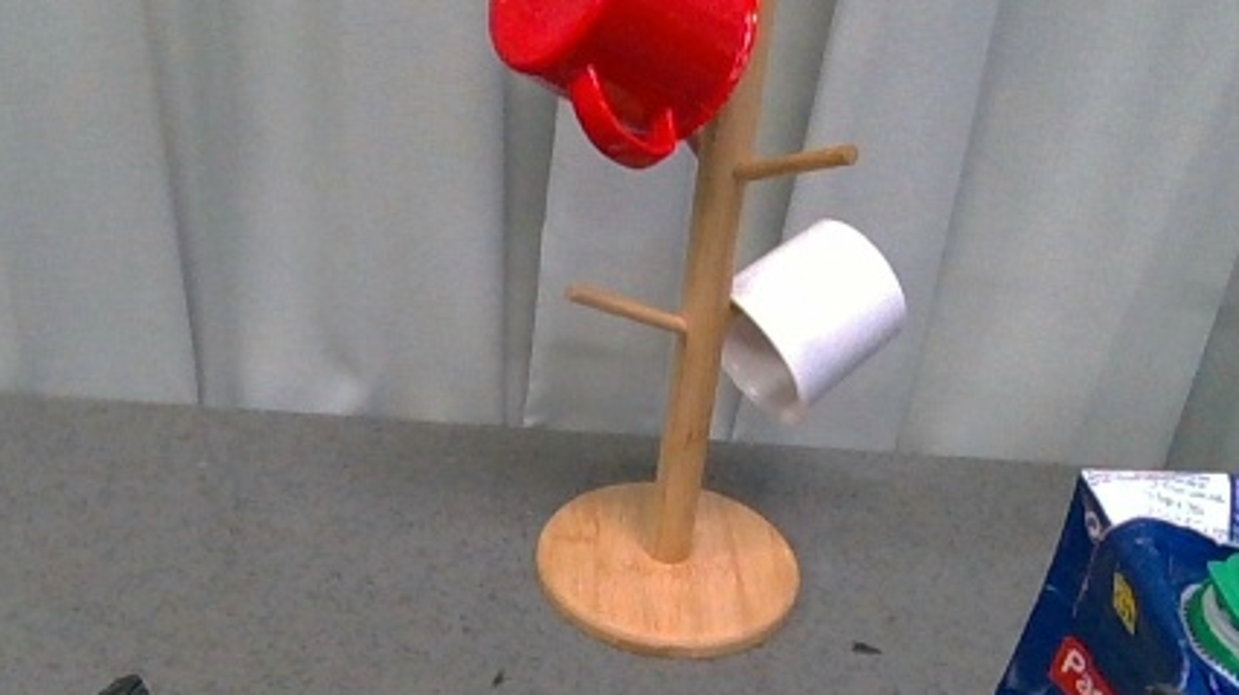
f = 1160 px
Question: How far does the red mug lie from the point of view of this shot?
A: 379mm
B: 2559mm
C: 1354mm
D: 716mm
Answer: A

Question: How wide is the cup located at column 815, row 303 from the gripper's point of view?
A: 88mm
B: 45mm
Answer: A

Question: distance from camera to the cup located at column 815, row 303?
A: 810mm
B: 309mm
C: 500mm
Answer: C

